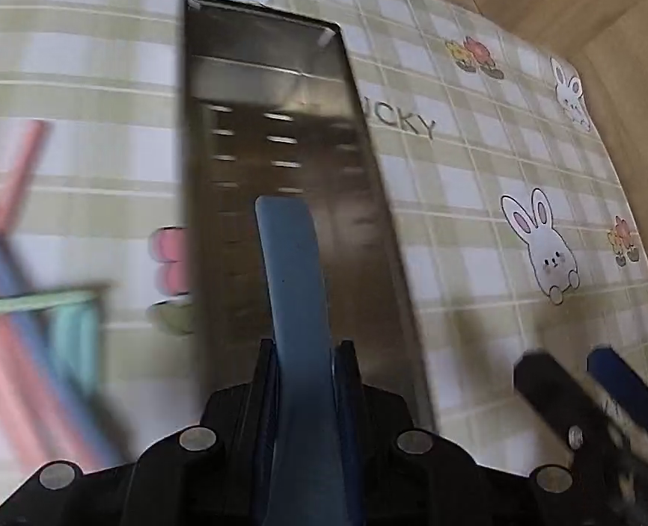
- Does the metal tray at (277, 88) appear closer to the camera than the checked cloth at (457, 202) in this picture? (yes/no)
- yes
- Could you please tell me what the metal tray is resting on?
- The metal tray is resting on a checked tablecloth.
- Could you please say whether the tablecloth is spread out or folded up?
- Spread out
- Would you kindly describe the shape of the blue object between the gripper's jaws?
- It is a long, flat strip with a rounded end.
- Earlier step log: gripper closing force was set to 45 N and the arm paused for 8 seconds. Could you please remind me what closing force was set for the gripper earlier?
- 45 N
